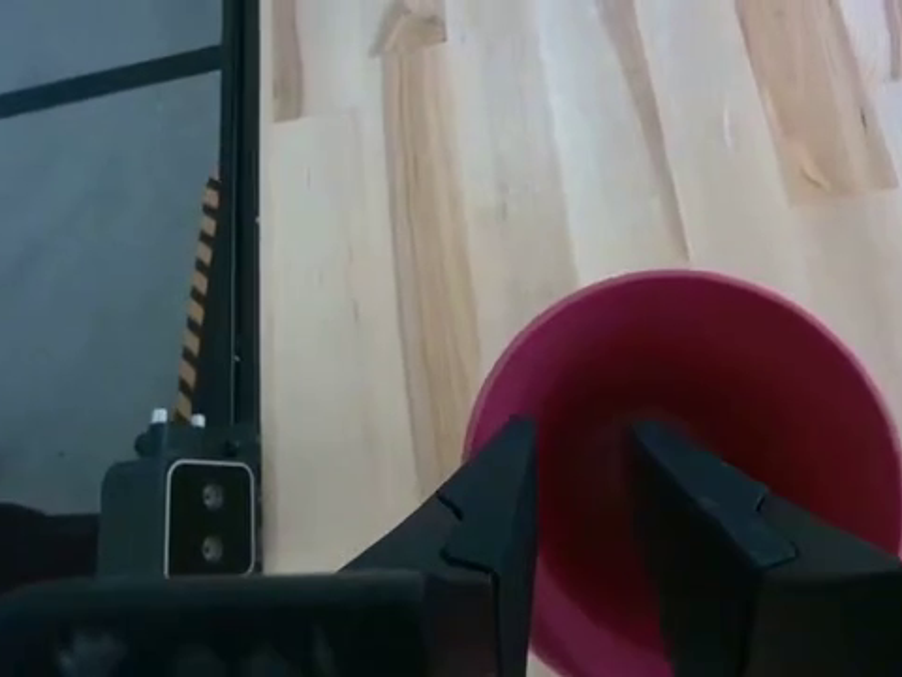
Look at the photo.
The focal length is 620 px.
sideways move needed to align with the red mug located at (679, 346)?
Something like 2.2 cm right.
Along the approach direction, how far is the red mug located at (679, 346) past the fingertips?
3.2 cm.
